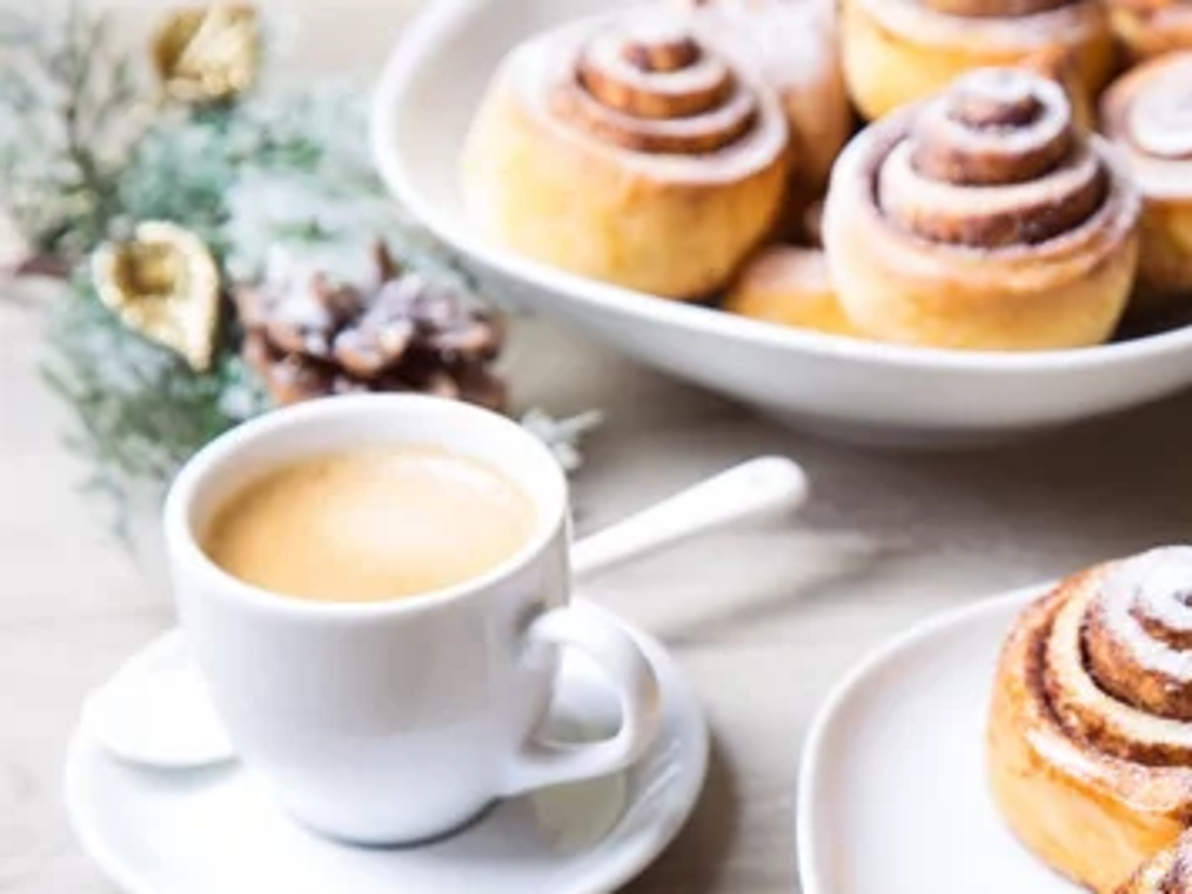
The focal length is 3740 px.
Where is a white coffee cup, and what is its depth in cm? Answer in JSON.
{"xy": [400, 661], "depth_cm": 71.1}
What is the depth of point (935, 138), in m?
0.828
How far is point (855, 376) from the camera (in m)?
0.828
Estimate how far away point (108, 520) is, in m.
0.849
